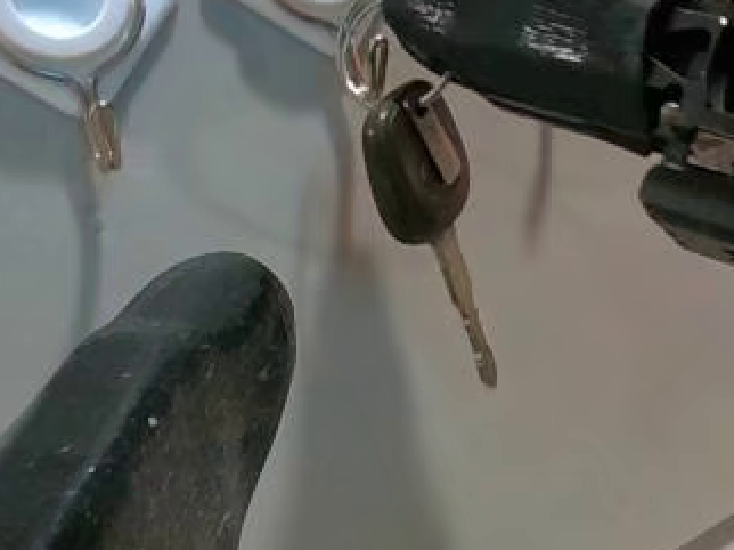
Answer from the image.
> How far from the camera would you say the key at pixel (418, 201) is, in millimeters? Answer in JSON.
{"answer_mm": 192}
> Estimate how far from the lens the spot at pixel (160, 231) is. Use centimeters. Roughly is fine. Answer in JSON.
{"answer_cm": 21}
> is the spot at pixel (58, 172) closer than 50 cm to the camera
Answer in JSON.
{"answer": true}
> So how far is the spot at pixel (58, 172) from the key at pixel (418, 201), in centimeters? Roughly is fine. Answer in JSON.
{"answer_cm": 8}
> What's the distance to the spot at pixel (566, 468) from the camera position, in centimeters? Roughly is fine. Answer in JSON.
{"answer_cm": 26}
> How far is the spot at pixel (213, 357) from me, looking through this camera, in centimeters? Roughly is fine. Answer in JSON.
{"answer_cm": 8}
